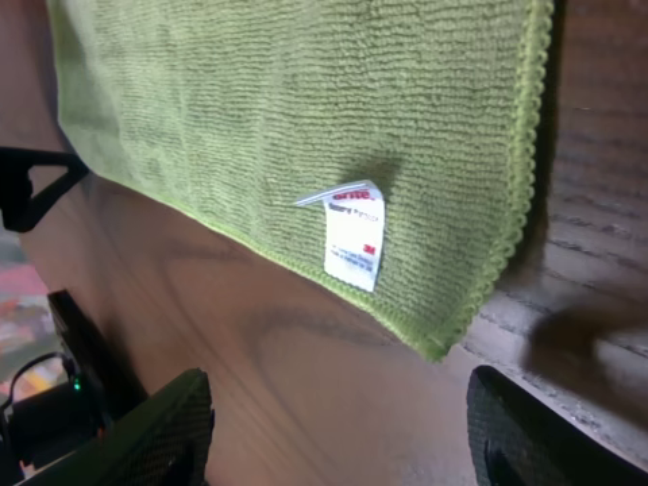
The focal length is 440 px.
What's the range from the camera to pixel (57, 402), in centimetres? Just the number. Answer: 40.0
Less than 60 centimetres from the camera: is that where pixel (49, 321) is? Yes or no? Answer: No
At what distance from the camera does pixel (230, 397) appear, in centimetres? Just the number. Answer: 23.5
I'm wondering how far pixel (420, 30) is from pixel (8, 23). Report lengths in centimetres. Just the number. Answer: 46.4
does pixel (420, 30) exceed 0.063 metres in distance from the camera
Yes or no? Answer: Yes
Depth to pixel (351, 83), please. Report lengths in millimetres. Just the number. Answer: 111
